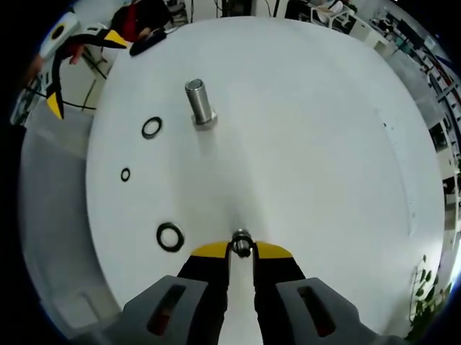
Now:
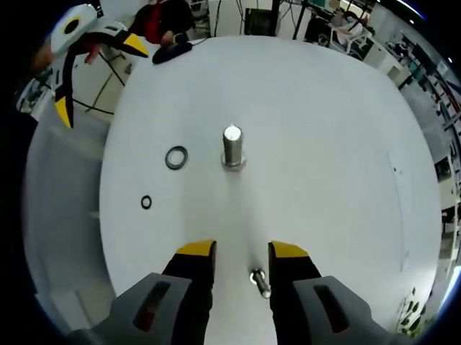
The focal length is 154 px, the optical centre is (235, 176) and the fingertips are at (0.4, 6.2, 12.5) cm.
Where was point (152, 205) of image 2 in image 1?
[131, 175]
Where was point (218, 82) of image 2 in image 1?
[191, 58]
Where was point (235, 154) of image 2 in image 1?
[202, 108]
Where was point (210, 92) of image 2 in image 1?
[183, 68]
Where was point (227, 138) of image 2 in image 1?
[188, 89]
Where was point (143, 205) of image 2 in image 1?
[123, 178]
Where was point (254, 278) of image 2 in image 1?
[238, 244]
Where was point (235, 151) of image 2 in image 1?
[201, 104]
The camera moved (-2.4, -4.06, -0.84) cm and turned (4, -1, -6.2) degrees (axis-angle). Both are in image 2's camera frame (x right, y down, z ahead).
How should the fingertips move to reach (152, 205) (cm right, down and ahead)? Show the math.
Match in image 1: (131, 175)
Lens distortion: too large to triangulate
Depth: about 17.7 cm
Right of the camera: about -10.9 cm
Down from the camera: about 3.7 cm
Offset = (right, down, depth) - fingertips = (-10.9, 3.7, 17.7) - (0.4, 6.2, 12.5) = (-11.3, -2.5, 5.2) cm
Would the fingertips close on that exact spot? no
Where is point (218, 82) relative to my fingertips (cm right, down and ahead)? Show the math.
Match in image 1: (191, 58)
Lens distortion: too large to triangulate
Depth: about 24.3 cm
Right of the camera: about -3.2 cm
Down from the camera: about -17.3 cm
Offset = (right, down, depth) - fingertips = (-3.2, -17.3, 24.3) - (0.4, 6.2, 12.5) = (-3.6, -23.5, 11.8) cm
Would the fingertips close on that exact spot? no
